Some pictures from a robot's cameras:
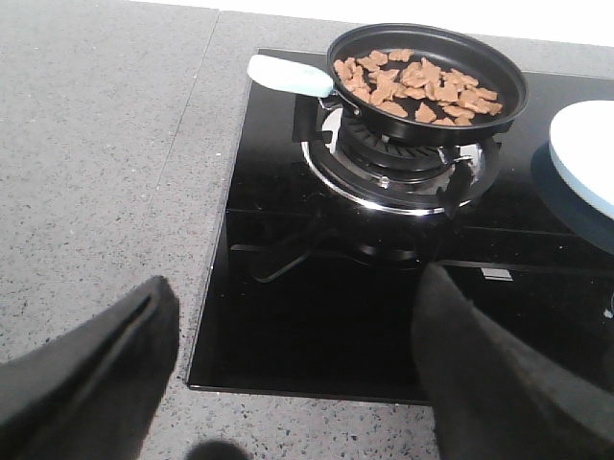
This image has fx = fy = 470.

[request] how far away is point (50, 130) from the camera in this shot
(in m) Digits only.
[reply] 0.440
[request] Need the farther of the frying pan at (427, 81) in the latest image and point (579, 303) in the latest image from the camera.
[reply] frying pan at (427, 81) in the latest image
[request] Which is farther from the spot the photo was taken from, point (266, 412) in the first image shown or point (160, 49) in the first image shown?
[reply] point (160, 49) in the first image shown
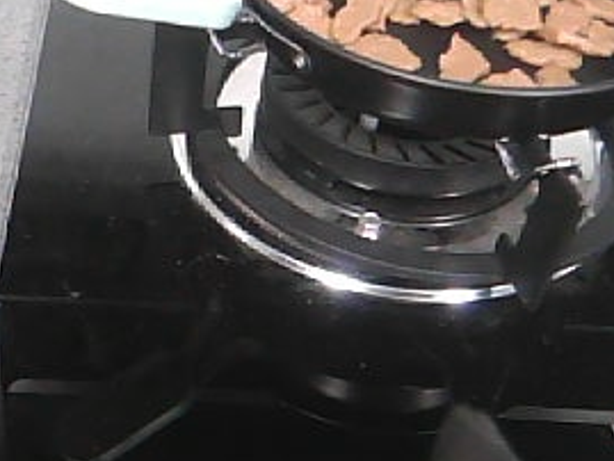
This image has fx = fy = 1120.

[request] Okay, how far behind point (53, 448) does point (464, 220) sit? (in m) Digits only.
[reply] 0.075
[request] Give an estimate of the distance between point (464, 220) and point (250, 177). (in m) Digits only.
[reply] 0.078
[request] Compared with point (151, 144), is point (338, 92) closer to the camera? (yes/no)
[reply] yes
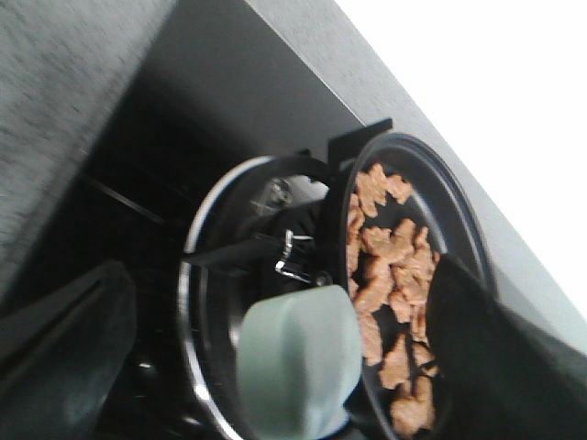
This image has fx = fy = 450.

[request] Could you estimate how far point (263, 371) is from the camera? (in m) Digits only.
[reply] 0.092
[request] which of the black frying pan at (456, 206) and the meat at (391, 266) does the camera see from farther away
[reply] black frying pan
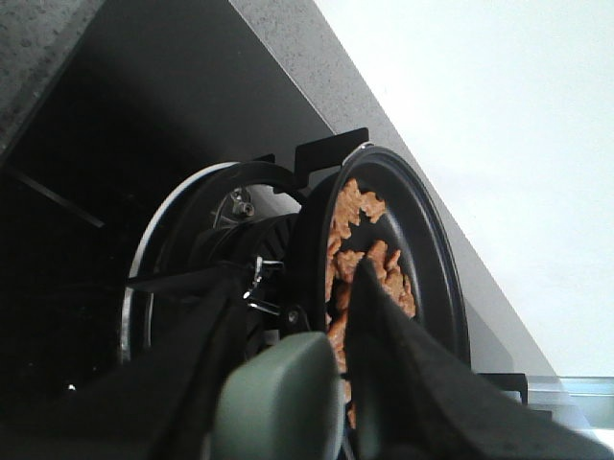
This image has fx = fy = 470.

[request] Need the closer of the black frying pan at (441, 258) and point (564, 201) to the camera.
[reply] black frying pan at (441, 258)
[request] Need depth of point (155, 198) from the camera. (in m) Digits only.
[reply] 0.219
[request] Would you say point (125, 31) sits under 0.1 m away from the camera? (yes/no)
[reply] no
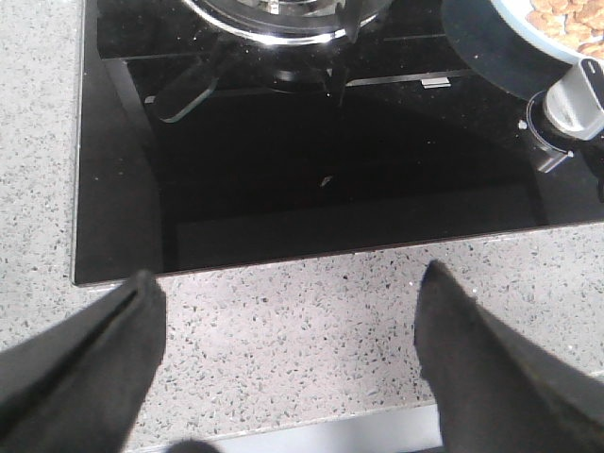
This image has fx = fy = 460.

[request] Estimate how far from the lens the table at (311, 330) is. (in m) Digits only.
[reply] 0.252
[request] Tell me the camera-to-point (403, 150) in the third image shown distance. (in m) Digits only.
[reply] 0.250
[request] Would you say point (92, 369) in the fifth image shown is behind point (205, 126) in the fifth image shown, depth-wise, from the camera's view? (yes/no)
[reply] no
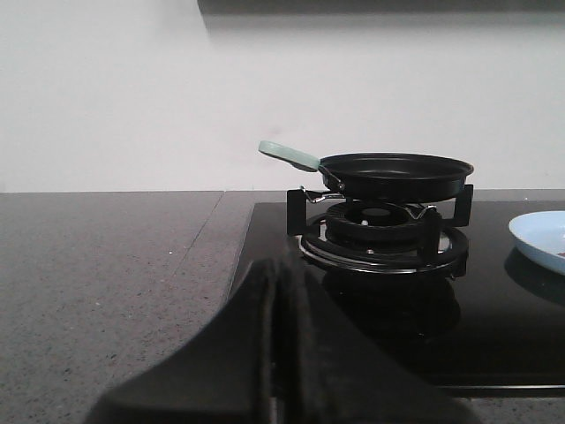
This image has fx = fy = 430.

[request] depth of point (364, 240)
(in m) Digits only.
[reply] 0.433
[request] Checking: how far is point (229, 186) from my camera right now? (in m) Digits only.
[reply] 0.756
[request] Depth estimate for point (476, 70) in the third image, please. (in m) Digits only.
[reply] 0.438
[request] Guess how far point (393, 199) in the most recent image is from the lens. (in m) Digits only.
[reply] 0.391
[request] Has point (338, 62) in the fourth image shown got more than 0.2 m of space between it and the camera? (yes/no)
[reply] yes
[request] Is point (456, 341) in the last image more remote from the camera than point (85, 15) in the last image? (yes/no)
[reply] no
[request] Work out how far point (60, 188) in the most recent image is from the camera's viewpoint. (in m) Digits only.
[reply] 0.757
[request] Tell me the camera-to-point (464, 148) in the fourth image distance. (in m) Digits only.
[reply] 0.512
